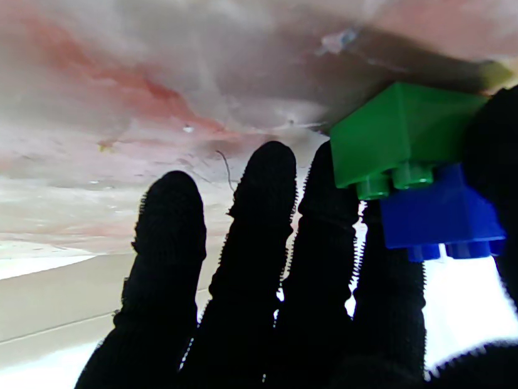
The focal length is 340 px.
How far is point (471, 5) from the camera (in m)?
0.06
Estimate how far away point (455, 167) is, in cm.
8.3
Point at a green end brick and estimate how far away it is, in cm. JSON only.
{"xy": [398, 137], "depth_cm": 8.1}
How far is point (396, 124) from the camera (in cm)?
8.2
